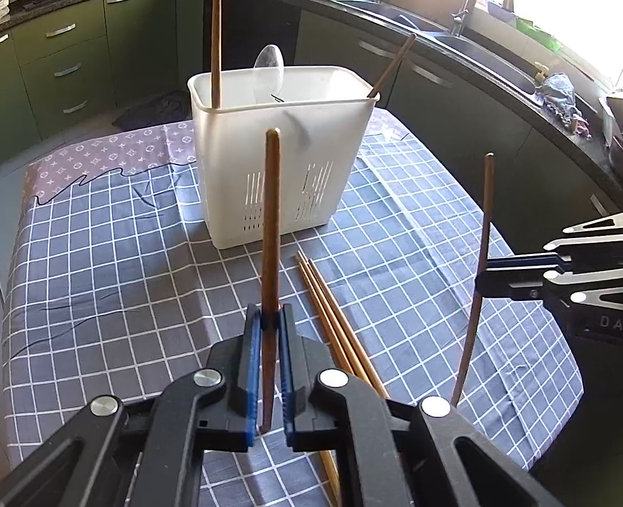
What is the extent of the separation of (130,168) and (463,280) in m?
0.430

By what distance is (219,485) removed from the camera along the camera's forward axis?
0.632 ft

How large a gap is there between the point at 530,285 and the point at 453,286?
0.200 m

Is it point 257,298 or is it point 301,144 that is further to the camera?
point 257,298

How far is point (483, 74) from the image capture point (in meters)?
0.670

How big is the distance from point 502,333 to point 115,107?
194.7 centimetres

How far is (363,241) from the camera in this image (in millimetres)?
359

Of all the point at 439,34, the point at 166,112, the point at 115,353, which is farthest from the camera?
the point at 166,112

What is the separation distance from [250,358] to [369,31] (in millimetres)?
994

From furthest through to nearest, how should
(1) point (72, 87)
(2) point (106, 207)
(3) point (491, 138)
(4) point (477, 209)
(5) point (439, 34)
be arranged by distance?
(1) point (72, 87), (5) point (439, 34), (3) point (491, 138), (4) point (477, 209), (2) point (106, 207)

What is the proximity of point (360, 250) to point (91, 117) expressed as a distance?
5.788ft

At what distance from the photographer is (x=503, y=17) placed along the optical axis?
0.876m

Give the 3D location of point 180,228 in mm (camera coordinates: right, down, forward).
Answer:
(-135, -25, 321)

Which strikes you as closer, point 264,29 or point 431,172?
point 431,172

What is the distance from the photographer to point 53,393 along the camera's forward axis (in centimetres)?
19.4

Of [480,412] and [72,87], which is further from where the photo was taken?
[72,87]

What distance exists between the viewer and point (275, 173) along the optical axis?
0.106 m

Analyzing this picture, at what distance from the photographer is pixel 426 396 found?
26.8 cm

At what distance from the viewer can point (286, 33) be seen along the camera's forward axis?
0.988 meters

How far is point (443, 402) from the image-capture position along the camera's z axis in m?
0.074

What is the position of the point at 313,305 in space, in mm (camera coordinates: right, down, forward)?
(2, 48, 302)

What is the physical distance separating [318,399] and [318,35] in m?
1.124

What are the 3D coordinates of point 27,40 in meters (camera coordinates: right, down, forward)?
(-1.210, -0.930, 0.785)
